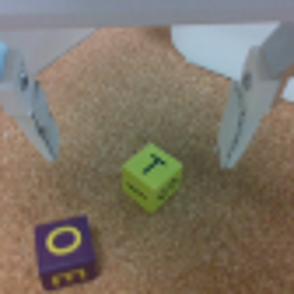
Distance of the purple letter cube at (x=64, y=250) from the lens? 0.23 m
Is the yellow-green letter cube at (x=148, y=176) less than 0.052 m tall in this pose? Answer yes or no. yes
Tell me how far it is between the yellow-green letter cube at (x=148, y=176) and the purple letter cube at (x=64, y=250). 0.08 m
